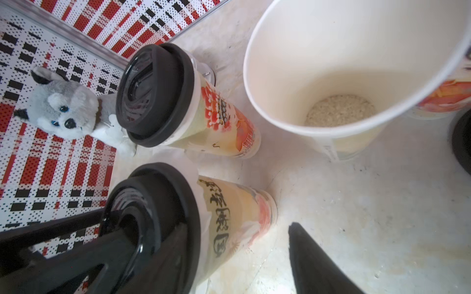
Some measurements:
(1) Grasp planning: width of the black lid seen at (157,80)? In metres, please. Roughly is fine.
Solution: I'd say 0.06 m.
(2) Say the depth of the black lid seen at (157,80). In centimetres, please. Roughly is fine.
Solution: The depth is 11 cm.
